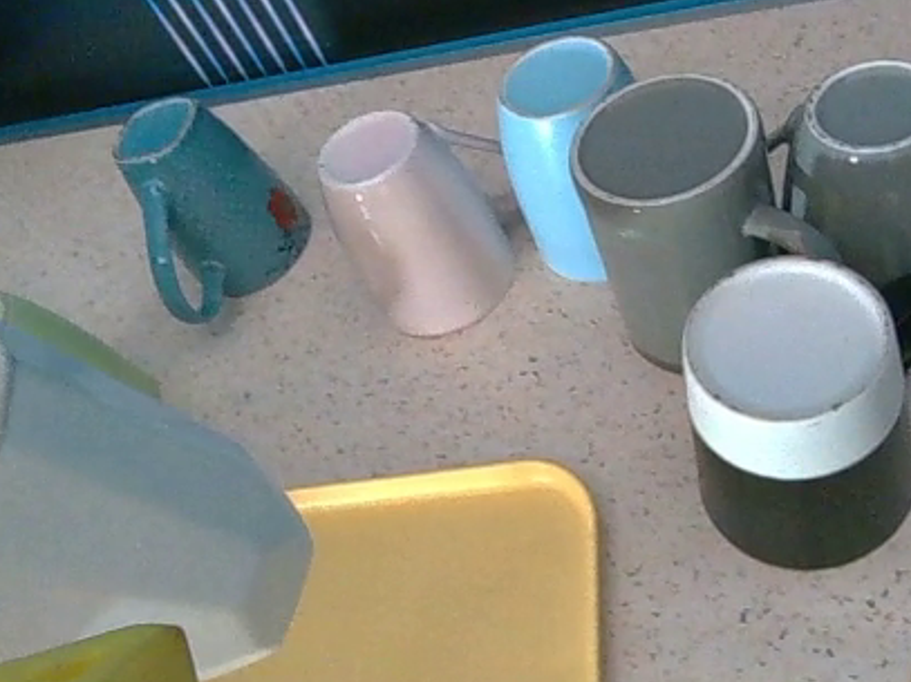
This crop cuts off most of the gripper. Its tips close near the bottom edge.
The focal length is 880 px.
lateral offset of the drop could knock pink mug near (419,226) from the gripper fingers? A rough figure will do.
Left by 6 centimetres

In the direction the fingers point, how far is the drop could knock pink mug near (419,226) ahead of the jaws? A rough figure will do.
33 centimetres

